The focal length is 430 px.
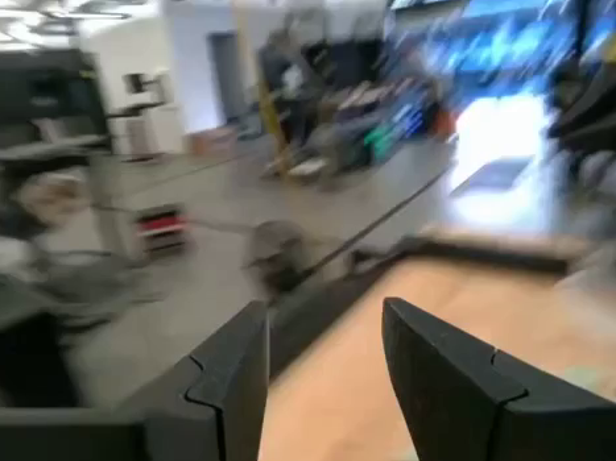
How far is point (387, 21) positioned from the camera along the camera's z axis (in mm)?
5268

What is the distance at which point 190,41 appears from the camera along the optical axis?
5.414 metres

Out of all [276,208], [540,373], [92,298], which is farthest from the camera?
[276,208]

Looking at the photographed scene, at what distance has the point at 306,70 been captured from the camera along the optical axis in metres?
5.126

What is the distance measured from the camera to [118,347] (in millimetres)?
2307

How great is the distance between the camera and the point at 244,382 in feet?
0.233

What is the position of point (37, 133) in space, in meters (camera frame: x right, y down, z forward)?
(-1.548, -0.555, 2.347)

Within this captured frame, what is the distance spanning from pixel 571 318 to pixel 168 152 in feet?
18.806

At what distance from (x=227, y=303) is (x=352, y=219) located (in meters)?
1.637

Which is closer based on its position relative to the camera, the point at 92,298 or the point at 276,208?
the point at 92,298

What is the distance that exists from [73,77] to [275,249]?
5.194 ft

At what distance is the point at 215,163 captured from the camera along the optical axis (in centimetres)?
636.2

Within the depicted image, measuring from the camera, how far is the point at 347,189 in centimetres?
482.6

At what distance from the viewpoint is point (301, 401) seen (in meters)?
0.489

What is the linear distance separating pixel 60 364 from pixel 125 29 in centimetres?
462.8

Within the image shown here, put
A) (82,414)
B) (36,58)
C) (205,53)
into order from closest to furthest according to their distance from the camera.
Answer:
(82,414)
(36,58)
(205,53)

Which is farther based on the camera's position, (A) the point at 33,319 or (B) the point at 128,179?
(B) the point at 128,179

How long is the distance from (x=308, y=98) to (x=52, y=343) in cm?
420.2

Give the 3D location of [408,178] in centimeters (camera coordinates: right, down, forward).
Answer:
(113.0, -59.2, 494.7)

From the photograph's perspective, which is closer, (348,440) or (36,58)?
(348,440)

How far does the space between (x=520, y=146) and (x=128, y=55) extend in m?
4.770

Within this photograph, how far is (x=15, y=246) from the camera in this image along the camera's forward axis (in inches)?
117.25

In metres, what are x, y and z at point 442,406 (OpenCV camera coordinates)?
(0.023, 0.031, 0.076)
